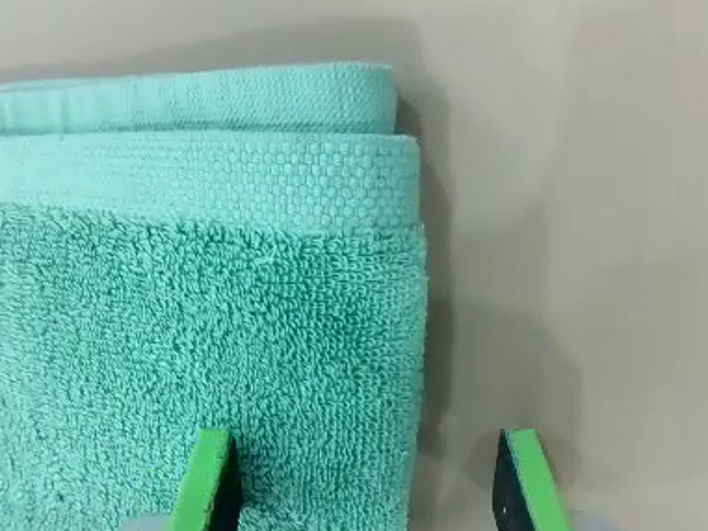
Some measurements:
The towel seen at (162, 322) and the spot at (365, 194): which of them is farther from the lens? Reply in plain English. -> It would be the towel seen at (162, 322).
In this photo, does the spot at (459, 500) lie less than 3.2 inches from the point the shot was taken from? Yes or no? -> no
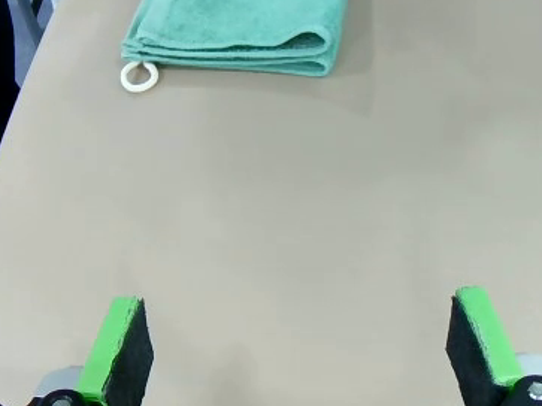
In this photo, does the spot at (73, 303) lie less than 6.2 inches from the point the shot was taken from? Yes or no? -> no
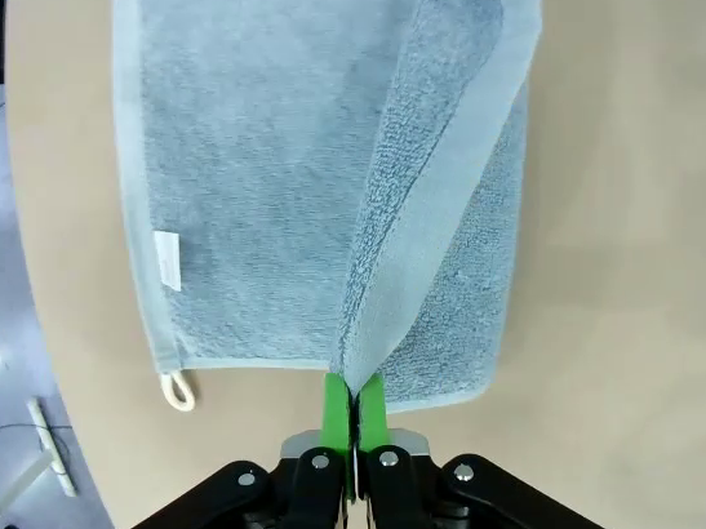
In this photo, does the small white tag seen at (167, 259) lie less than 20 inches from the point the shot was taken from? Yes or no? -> yes
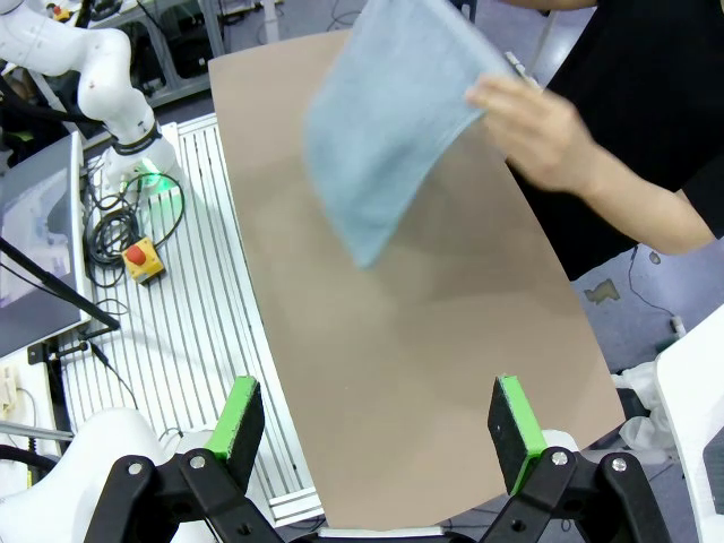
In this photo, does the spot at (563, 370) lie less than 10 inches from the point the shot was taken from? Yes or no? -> no
